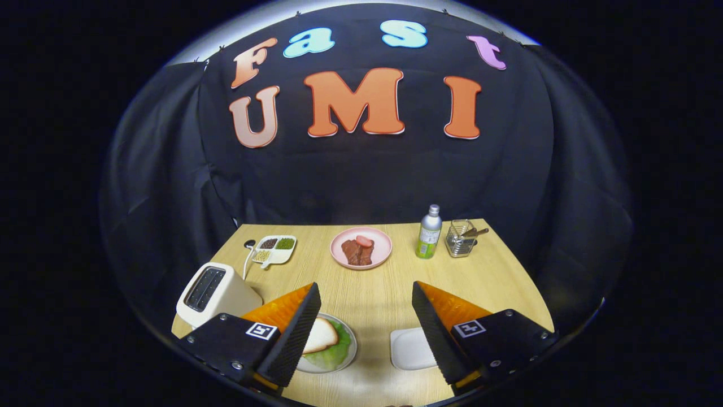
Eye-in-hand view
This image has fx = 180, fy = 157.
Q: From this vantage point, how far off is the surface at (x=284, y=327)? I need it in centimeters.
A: 7.6 centimeters.
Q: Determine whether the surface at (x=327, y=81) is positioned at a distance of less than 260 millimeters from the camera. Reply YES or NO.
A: NO.
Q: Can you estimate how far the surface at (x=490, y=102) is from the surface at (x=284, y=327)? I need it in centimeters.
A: 88.4 centimeters.
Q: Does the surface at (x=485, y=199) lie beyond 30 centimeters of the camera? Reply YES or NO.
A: YES.
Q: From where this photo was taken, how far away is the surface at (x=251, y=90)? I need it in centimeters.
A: 54.1 centimeters.
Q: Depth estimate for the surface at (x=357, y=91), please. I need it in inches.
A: 21.1 inches.
